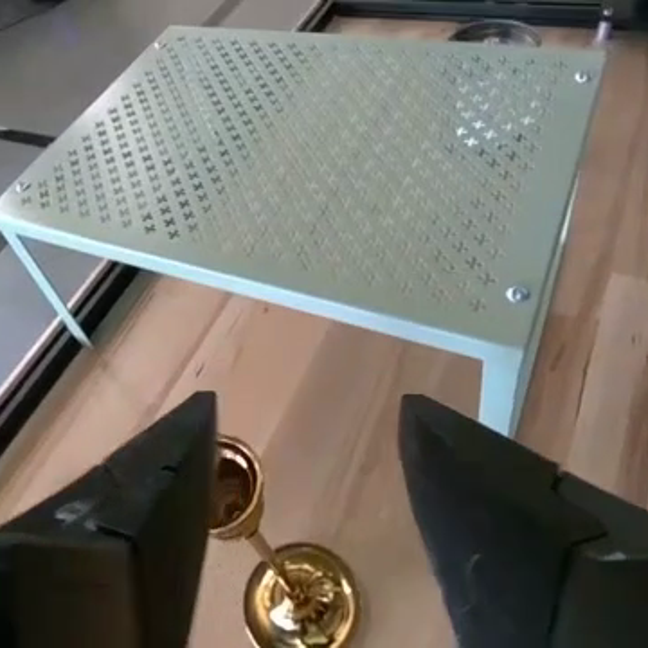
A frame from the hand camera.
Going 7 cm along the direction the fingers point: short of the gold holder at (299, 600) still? yes
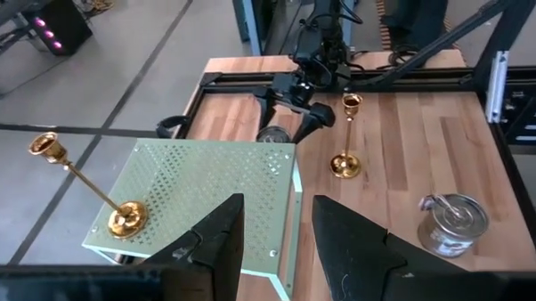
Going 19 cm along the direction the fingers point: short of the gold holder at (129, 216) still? yes
